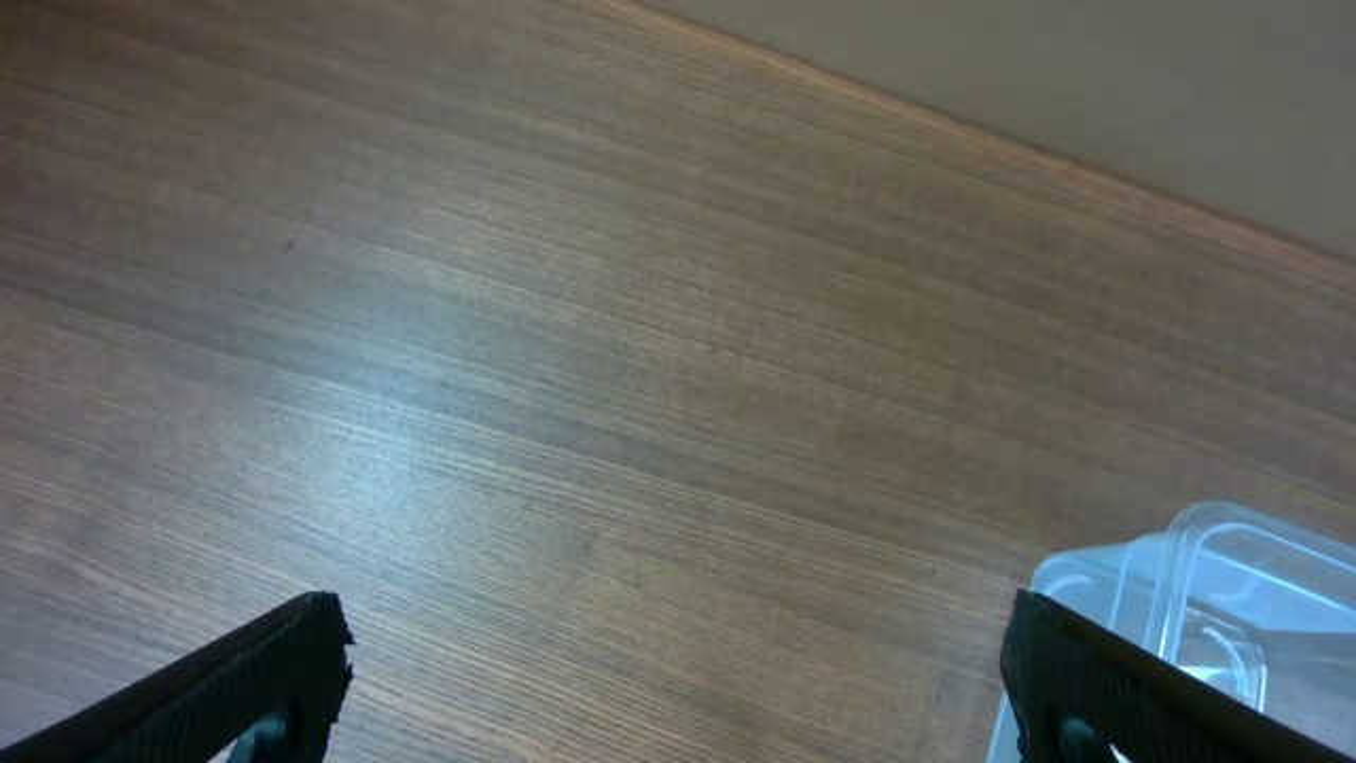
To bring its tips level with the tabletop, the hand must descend 8.6 inches.
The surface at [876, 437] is 0.0 inches above the tabletop.
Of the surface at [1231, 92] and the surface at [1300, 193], the surface at [1300, 193] is lower.
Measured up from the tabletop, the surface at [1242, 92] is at 3.2 inches.
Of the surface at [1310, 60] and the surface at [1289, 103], the surface at [1289, 103] is lower.
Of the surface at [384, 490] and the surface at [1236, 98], the surface at [384, 490] is lower.
